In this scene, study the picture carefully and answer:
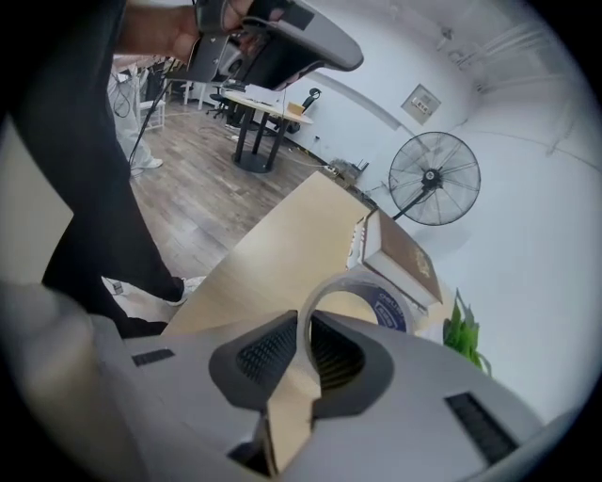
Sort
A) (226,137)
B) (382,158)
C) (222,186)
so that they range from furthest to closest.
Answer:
(382,158)
(226,137)
(222,186)

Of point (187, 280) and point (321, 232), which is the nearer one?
point (321, 232)

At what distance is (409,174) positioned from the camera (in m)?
1.005

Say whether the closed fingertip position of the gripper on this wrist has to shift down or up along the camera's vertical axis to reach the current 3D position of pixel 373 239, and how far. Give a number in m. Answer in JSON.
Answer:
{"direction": "up", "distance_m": 0.055}

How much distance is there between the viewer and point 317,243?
275 millimetres

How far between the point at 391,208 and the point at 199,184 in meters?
2.780

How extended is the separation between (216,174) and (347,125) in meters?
2.247

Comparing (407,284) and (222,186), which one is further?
(222,186)

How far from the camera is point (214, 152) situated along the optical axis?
1.439 m

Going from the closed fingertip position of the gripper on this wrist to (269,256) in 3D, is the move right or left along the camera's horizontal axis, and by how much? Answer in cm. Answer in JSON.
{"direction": "left", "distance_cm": 4.5}

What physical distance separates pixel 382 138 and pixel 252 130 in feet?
7.828

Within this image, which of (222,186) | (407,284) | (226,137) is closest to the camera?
(407,284)

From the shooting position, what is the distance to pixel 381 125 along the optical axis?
70.78 inches

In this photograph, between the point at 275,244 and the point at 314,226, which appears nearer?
the point at 275,244

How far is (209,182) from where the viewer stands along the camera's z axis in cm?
117.2

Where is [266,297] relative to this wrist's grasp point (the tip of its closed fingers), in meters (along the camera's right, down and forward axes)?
(-0.042, 0.023, 0.072)

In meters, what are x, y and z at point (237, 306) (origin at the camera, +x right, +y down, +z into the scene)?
(-0.081, 0.081, 0.156)

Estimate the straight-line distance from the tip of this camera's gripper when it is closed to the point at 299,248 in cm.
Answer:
14.8

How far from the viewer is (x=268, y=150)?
2000mm

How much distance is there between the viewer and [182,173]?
3.524ft

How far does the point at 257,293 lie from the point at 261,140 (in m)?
2.707

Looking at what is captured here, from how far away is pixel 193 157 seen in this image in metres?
1.244

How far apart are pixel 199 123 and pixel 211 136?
0.619 metres

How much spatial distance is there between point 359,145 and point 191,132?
2769 mm

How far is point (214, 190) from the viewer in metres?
1.153

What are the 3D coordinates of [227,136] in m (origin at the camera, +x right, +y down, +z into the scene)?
(-1.206, -1.652, 1.780)

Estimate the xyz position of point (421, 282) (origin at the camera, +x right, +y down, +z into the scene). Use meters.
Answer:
(0.228, 0.081, 0.221)
